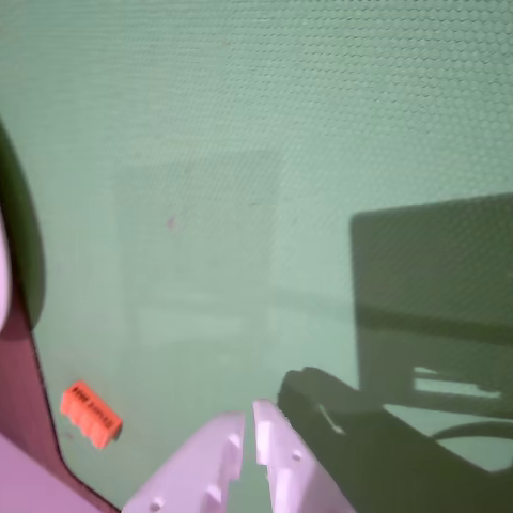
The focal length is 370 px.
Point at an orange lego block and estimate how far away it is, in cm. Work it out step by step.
Location: (88, 412)
Opposite edges: (66, 390), (113, 437)
Span in the image = √((113 − 66)² + (437 − 390)²) = 66 px
Actual span ≈ 3.8 cm
Distance = focal length × actual span / span in the image = 370 × 3.8 / 66 = 21.3 cm
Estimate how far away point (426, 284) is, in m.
0.093
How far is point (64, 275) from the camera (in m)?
0.189
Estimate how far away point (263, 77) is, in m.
0.099
